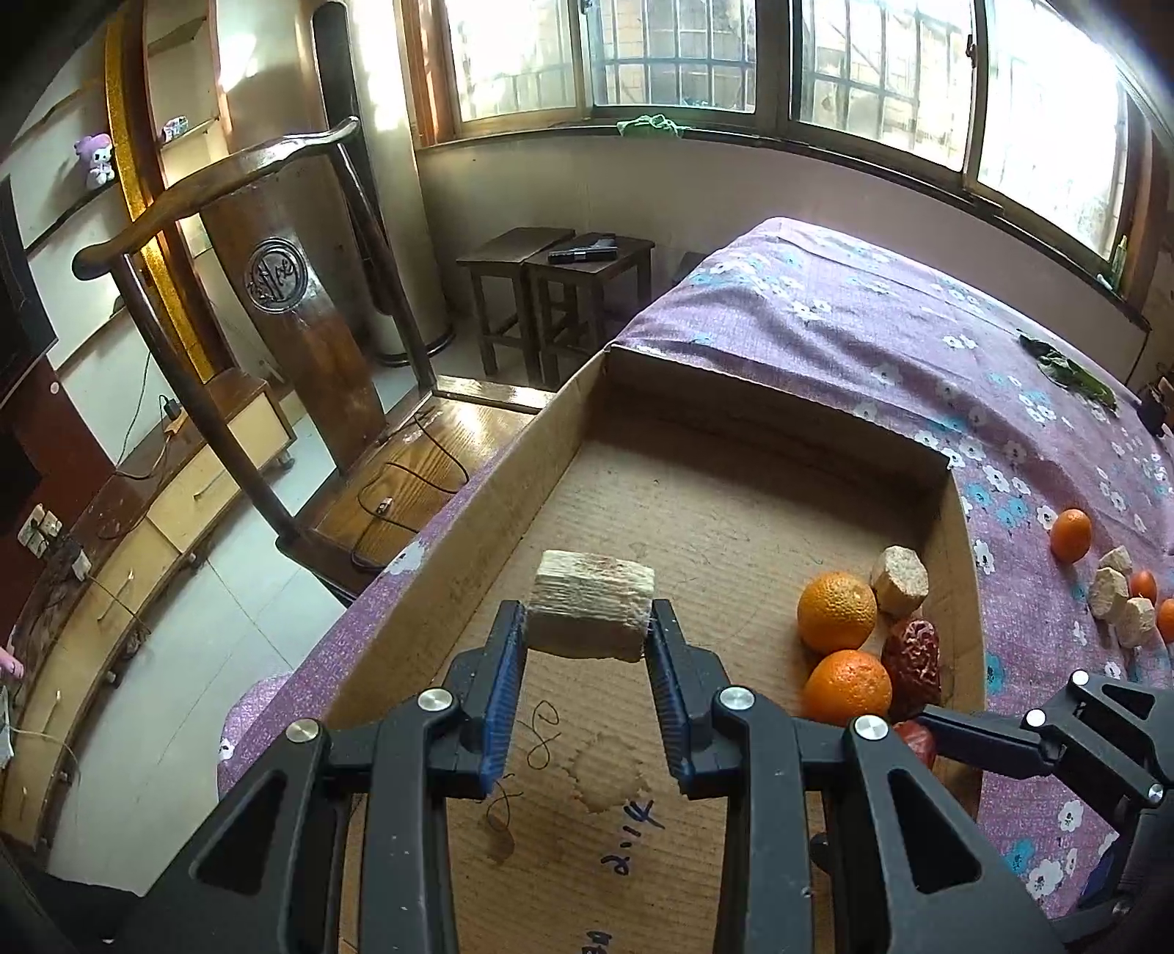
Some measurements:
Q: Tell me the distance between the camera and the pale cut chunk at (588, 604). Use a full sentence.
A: Measured from the camera, the pale cut chunk at (588, 604) is 4.2 in away.
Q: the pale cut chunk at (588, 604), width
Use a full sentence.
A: The width of the pale cut chunk at (588, 604) is 1.1 in.
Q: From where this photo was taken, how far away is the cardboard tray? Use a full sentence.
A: The camera sees the cardboard tray at a depth of 8.5 in.
